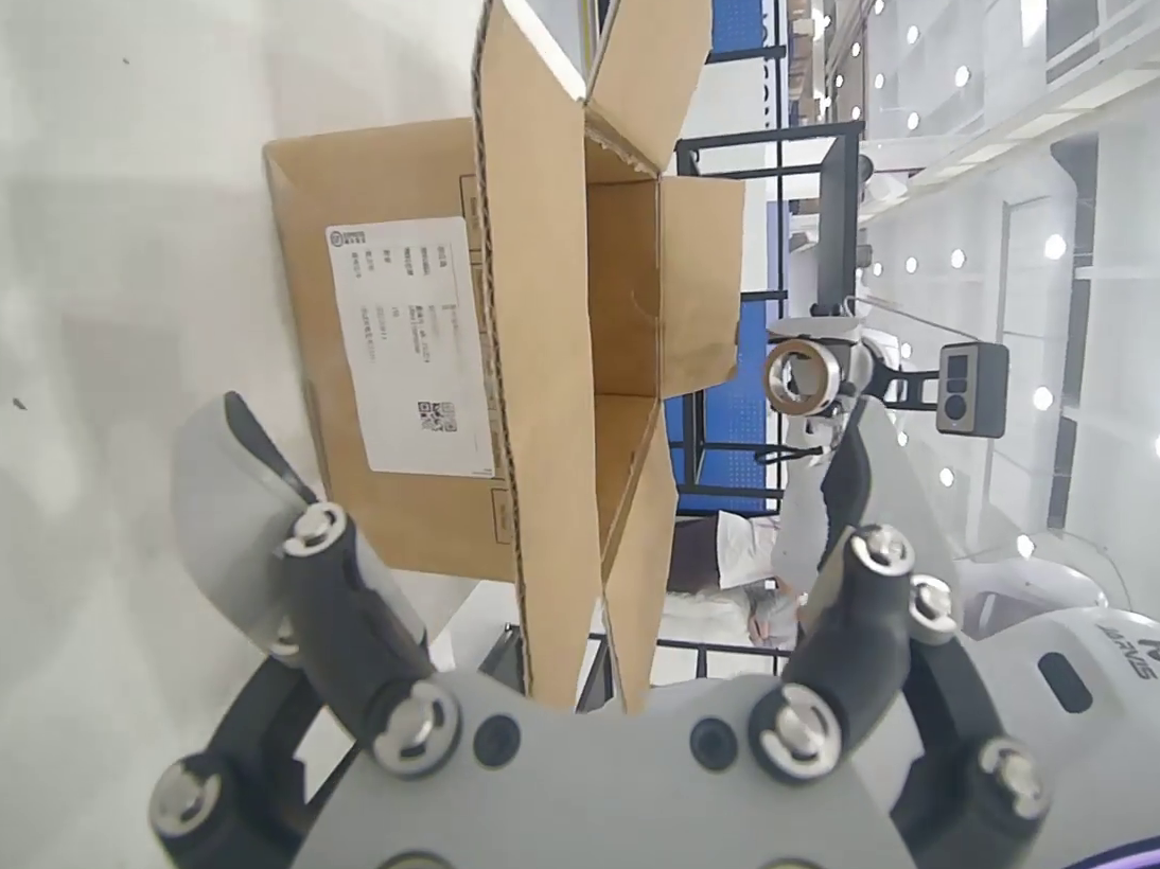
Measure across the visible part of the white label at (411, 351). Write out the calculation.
Real span ≈ 12.2 cm
Edge pixels: (395, 222), (426, 473)
Span in the image = sqrt((426 - 395)^2 + (473 - 222)^2) = 253 px
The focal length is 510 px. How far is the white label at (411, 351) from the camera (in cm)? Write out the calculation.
Distance from the camera = focal length * real span / span in the image = 510 * 12.2 / 253 = 24.6 cm
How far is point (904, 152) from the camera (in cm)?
516.7
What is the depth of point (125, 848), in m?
0.17
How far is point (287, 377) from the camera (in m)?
0.26
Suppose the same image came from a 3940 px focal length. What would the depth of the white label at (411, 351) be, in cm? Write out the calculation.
Distance from the camera = focal length * real span / span in the image = 3940 * 12.2 / 253 = 190.0 cm
